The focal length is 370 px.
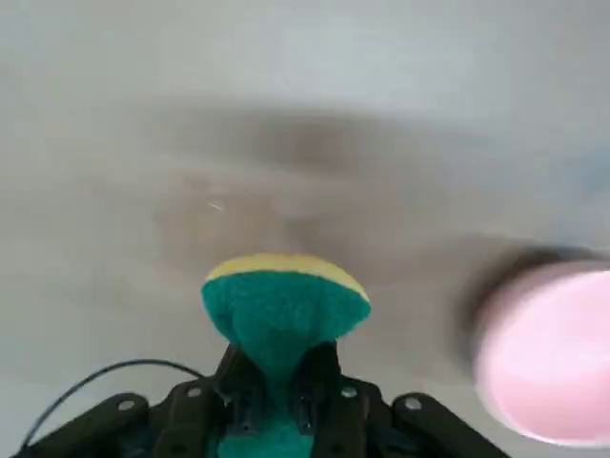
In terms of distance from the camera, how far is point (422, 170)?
9.96 inches

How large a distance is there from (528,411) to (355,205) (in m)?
0.198

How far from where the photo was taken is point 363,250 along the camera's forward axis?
0.276 metres

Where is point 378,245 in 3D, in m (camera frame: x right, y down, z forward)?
(0.053, 0.009, 0.274)

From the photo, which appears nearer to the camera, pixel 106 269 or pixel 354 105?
pixel 354 105

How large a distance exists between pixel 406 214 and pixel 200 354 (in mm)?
209

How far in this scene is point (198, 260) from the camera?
28.8 cm

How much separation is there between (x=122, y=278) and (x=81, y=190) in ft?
0.246

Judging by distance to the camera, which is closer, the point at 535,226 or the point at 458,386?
the point at 535,226

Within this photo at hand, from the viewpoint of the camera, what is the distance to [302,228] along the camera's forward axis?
27.3cm

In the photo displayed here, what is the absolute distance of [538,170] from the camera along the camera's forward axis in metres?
0.247

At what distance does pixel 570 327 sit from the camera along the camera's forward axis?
0.877ft

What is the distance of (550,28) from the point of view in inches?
8.63

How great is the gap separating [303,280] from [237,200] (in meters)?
0.158

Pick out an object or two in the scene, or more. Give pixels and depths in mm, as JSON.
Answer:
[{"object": "bowl", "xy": [547, 353], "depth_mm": 274}, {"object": "sponge", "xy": [283, 305], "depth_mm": 124}]

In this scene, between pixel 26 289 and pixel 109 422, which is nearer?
pixel 109 422

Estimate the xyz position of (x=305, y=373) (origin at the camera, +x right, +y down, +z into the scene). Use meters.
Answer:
(-0.001, 0.045, 0.117)

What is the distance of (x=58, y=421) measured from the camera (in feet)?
1.175
